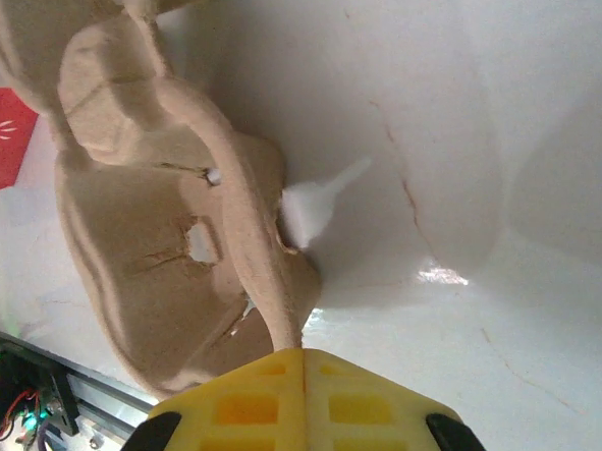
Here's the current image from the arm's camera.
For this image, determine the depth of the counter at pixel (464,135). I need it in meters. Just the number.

0.100

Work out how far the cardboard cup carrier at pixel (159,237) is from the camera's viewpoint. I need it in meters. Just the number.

0.161

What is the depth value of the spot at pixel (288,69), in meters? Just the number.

0.124

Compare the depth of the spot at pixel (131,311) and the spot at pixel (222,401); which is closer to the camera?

spot at pixel (222,401)

